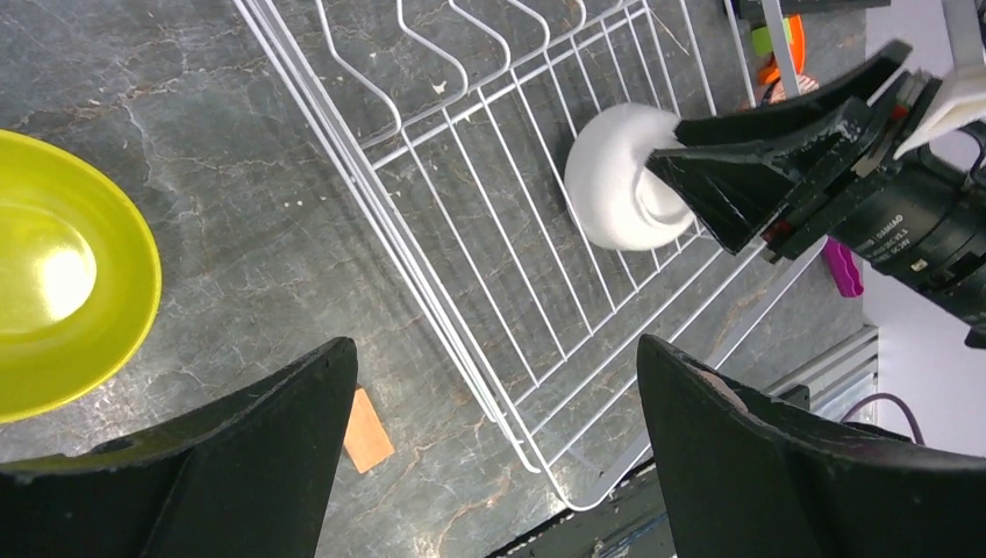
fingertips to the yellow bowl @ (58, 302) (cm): 22.1
